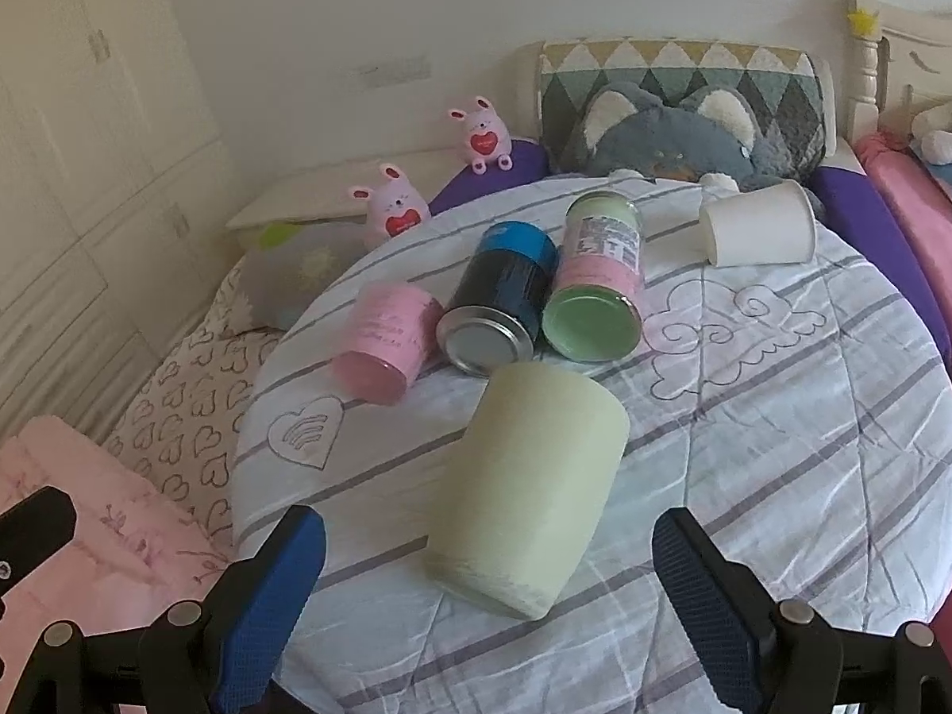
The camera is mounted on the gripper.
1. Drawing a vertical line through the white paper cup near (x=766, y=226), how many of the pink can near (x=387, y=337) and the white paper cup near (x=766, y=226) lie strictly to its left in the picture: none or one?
One.
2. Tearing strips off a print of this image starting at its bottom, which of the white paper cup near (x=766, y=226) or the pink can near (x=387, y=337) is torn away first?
The pink can.
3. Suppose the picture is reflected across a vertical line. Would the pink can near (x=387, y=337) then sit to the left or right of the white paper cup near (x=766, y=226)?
Right.
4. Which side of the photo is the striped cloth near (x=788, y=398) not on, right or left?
Left.
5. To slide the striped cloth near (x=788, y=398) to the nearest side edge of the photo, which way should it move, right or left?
Right.
